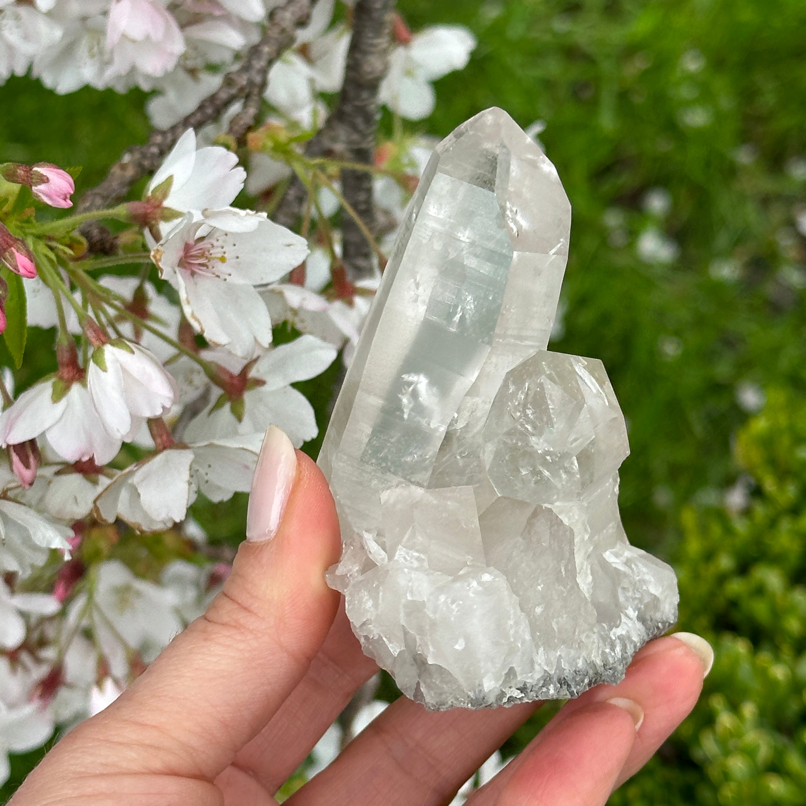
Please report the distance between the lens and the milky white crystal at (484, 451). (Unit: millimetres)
approx. 259mm
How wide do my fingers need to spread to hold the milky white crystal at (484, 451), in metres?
approx. 0.057m
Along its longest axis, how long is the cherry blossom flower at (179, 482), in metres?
approx. 0.032m
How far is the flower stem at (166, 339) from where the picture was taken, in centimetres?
approx. 25.8cm
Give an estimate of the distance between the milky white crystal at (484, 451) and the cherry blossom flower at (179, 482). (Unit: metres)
approx. 0.058m
